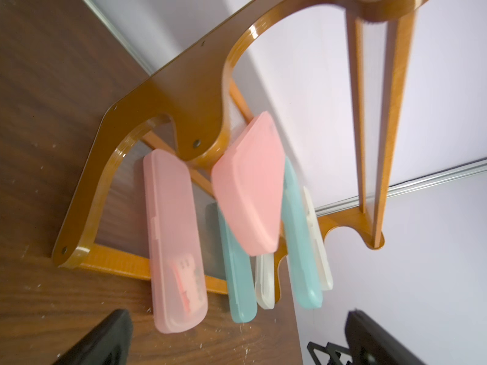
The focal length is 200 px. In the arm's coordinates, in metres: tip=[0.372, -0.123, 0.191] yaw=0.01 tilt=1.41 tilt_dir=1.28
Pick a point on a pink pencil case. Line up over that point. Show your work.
Pink pencil case: at (178, 282)
Spot straight below the gripper: (38, 351)
Gap right in the image ≈ 0.085 m
Gap up in the image ≈ 0.073 m
Image right, in the arm's axes = (cos(yaw), sin(yaw)) = (cos(0.01), sin(0.01)) = (1.000, 0.010)
Image up, in the arm's axes = (-sin(yaw), cos(yaw)) = (-0.010, 1.000)
Move = gap right · image right + gap up · image up = 0.085 · (1.000, 0.010) + 0.073 · (-0.010, 1.000) = (0.084, 0.074) m
Goal = tip + move = (0.372, -0.123) + (0.084, 0.074) = (0.456, -0.049) m
Length of the move = √(0.084² + 0.074²) = 0.112 m
Already lined up (within 0.02 m)? 0.112 ≥ 0.02, so no
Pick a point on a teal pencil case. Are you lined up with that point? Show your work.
Teal pencil case: at (237, 260)
Spot straight below the gripper: (38, 351)
Gap right in the image ≈ 0.218 m
Gap up in the image ≈ 0.160 m
Image right, in the arm's axes = (cos(yaw), sin(yaw)) = (cos(0.01), sin(0.01)) = (1.000, 0.010)
Image up, in the arm's axes = (-sin(yaw), cos(yaw)) = (-0.010, 1.000)
Move = gap right · image right + gap up · image up = 0.218 · (1.000, 0.010) + 0.160 · (-0.010, 1.000) = (0.216, 0.162) m
Goal = tip + move = (0.372, -0.123) + (0.216, 0.162) = (0.588, 0.039) m
Length of the move = √(0.216² + 0.162²) = 0.270 m
Lined up (within 0.02 m)? 0.270 ≥ 0.02, so no
